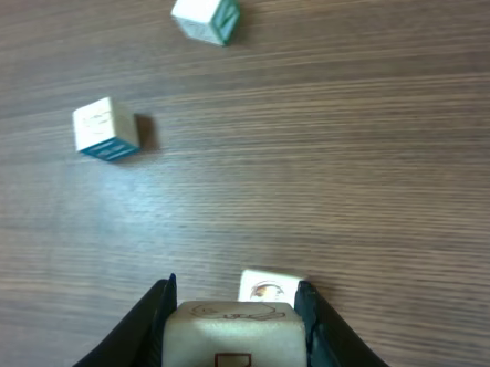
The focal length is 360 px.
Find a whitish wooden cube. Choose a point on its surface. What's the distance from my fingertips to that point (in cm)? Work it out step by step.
Where the fingertips would meet: pixel (235, 299), depth ~ 9.5 cm
Whitish wooden cube: pixel (221, 334), depth ~ 7.5 cm
Ahead = object depth - fingertip depth = 7.5 - 9.5 = -2.0 cm
Right of the fingertips ~ -0.3 cm
Down from the fingertips ~ 0.0 cm
Distance = sqrt(ahead**2 + right**2 + down**2) = sqrt((-2.0)**2 + (-0.3)**2 + 0.0**2) = 2.0 cm
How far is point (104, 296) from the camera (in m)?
0.239
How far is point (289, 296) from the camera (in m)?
0.176
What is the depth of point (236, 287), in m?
0.215
